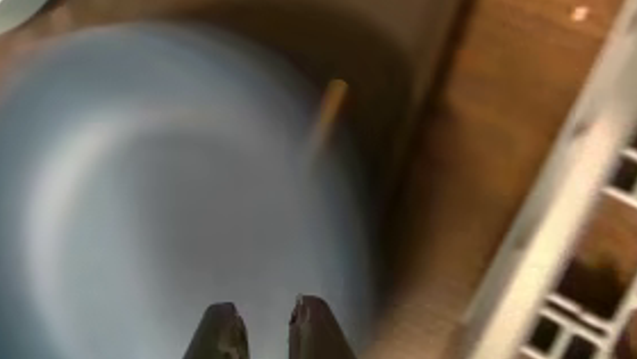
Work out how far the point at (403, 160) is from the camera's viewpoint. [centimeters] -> The point at (403, 160) sits about 31 cm away.
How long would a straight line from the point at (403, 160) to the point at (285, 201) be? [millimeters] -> It's about 54 mm.
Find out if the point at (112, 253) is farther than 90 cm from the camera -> no
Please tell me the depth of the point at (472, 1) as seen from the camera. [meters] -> Roughly 0.31 m.
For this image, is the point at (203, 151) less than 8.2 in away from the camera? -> no
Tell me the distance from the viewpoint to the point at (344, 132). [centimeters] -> 32 cm or so.
